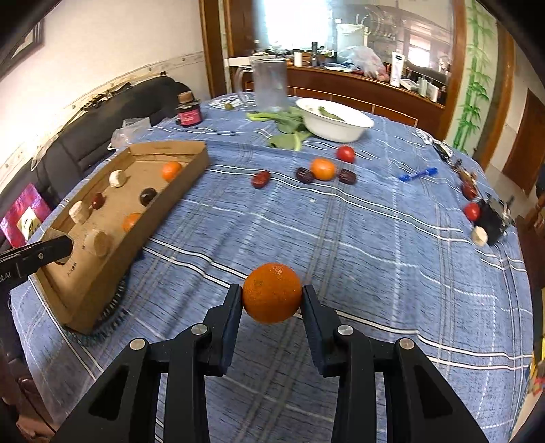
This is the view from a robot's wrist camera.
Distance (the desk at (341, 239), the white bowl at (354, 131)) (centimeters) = 23
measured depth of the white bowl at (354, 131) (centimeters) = 31
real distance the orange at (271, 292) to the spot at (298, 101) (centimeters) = 38
